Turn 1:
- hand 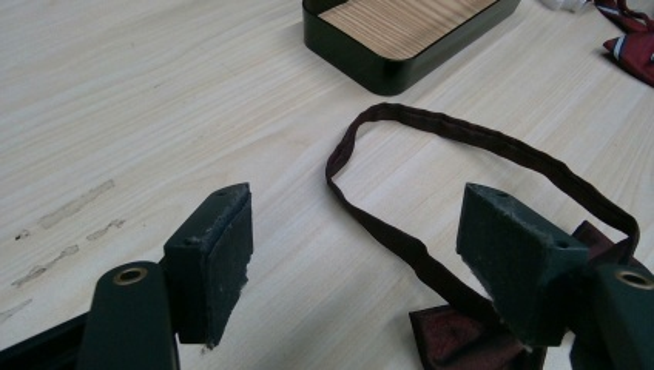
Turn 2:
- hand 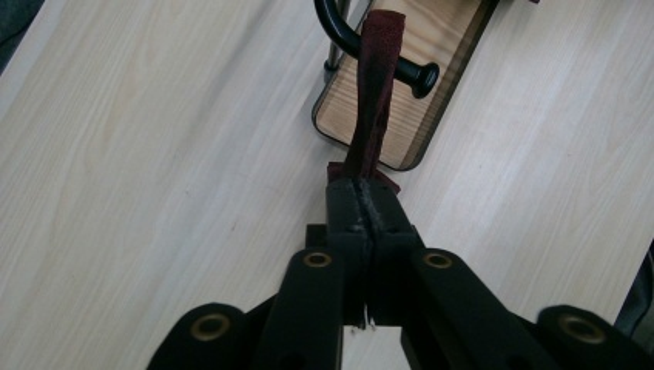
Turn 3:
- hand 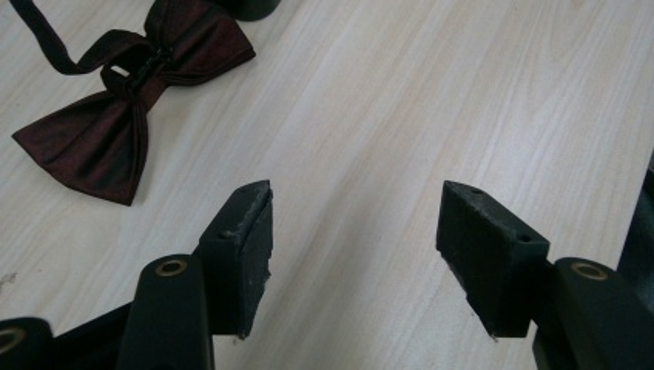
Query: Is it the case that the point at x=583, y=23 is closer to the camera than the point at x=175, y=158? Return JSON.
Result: {"value": false}
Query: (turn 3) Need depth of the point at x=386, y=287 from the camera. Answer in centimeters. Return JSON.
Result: {"value_cm": 16.4}
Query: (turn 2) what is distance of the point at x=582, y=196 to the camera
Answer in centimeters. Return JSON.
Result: {"value_cm": 30.4}
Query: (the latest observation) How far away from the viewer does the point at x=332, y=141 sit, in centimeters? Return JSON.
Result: {"value_cm": 18.0}
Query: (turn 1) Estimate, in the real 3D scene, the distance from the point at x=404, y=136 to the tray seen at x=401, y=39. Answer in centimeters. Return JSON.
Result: {"value_cm": 9.2}
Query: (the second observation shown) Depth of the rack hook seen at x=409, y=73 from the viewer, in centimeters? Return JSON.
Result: {"value_cm": 9.4}
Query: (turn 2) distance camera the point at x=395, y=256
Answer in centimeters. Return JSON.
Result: {"value_cm": 8.1}
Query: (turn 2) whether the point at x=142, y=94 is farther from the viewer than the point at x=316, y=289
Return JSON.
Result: {"value": true}
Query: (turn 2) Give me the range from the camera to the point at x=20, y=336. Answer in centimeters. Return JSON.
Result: {"value_cm": 29.6}
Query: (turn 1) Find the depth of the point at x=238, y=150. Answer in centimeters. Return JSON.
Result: {"value_cm": 20.2}
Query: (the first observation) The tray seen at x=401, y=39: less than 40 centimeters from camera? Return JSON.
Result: {"value": true}
